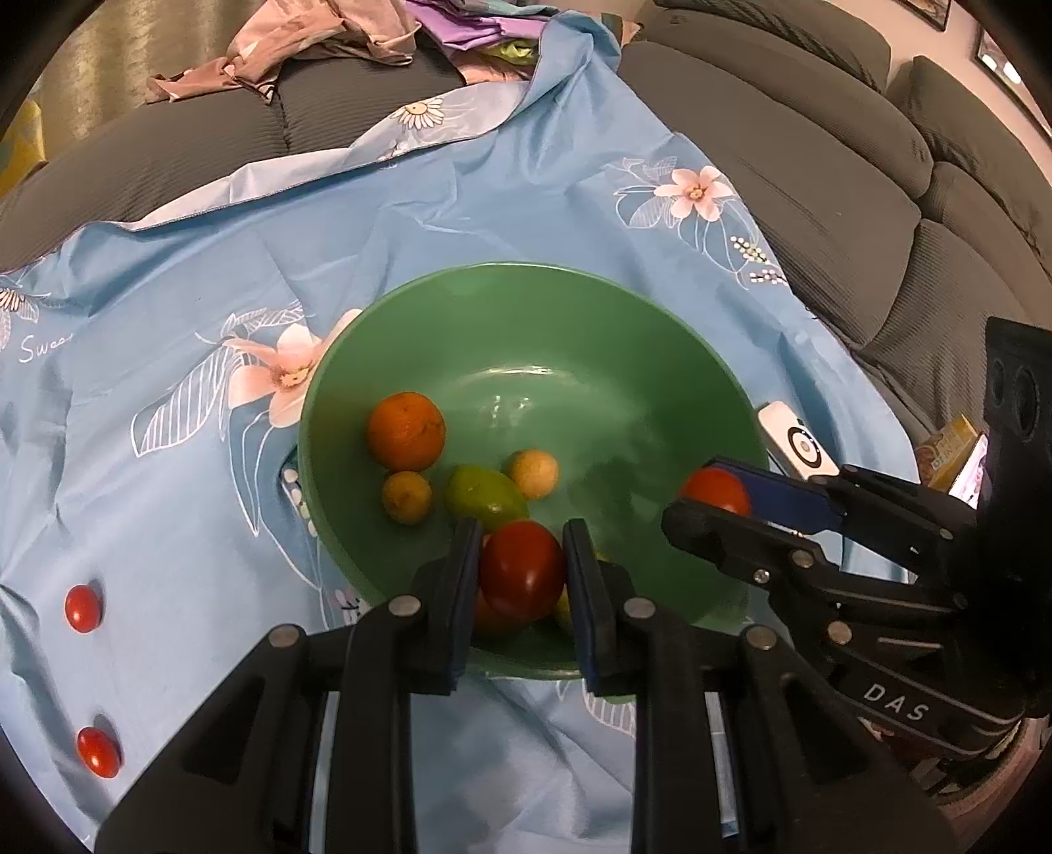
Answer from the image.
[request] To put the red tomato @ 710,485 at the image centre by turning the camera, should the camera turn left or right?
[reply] Right.
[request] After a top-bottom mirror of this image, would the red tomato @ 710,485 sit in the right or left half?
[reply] Right.
